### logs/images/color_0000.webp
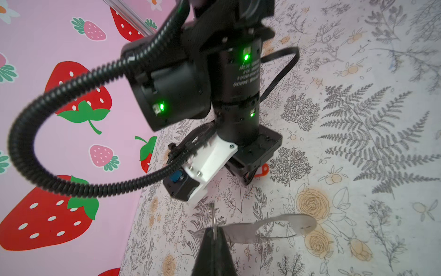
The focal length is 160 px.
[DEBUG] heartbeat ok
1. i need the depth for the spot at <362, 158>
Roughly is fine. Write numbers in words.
One hundred ninety-seven millimetres
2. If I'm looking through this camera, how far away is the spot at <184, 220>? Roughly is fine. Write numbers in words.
Three hundred forty-nine millimetres
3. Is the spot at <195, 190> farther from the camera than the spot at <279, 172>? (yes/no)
No
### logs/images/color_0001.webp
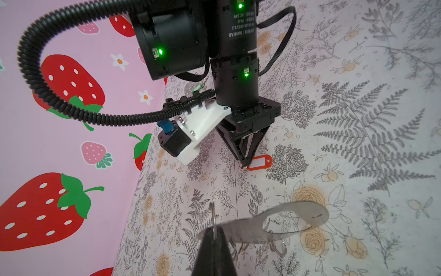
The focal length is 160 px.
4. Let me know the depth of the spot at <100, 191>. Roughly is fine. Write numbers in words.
Four hundred eighty-one millimetres
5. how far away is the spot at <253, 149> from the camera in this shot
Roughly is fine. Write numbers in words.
Two hundred forty-nine millimetres
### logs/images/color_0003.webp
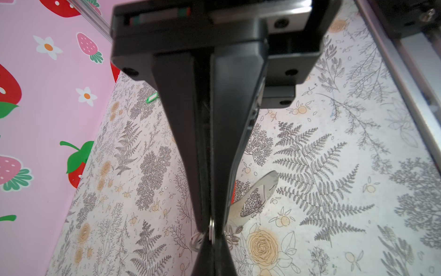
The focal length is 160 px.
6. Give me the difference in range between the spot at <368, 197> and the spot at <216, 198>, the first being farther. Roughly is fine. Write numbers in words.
One hundred six millimetres
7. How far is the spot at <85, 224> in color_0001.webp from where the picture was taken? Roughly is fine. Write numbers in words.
Four hundred thirty-seven millimetres
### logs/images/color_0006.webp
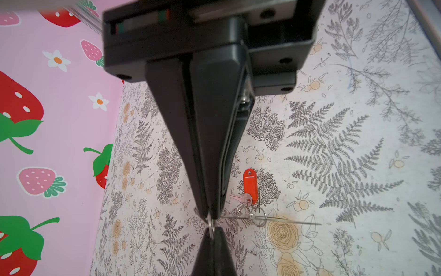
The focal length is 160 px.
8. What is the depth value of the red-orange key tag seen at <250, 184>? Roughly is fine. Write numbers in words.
Two hundred forty millimetres
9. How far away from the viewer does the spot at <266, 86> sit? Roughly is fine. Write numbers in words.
One hundred three millimetres
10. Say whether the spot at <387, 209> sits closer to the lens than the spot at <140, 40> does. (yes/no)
No
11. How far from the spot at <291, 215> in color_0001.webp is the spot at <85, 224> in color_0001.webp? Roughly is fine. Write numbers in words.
Five hundred sixty-one millimetres
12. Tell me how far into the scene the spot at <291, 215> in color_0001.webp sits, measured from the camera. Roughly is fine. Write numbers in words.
Two hundred thirteen millimetres
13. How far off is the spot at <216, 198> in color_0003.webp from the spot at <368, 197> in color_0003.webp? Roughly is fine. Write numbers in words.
Two hundred three millimetres
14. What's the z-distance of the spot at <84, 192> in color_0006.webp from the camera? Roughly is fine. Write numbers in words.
Four hundred sixty-eight millimetres
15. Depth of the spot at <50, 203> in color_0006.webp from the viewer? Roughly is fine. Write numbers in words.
Four hundred two millimetres
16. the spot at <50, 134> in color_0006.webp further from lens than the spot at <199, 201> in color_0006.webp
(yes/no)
Yes
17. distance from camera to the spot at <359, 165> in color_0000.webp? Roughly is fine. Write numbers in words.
One hundred ninety-six millimetres
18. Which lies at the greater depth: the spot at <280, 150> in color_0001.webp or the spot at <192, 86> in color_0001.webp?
The spot at <192, 86> in color_0001.webp
